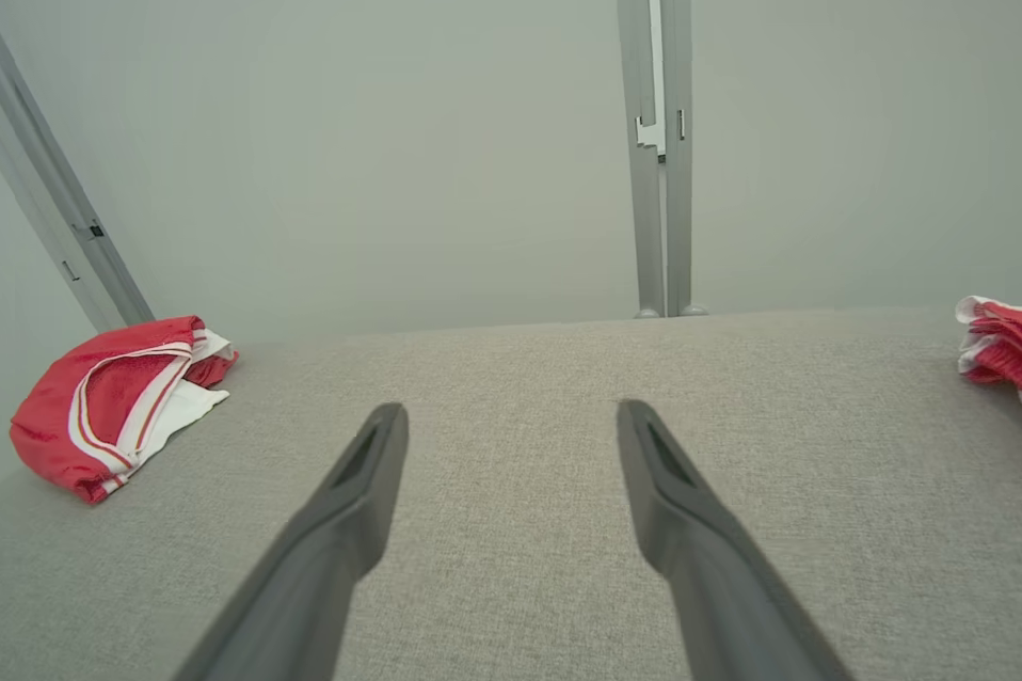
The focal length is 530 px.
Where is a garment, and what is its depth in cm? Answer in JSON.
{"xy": [121, 391], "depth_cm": 47.8}
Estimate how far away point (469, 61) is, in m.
0.67
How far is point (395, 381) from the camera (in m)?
0.46
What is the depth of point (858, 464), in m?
0.28
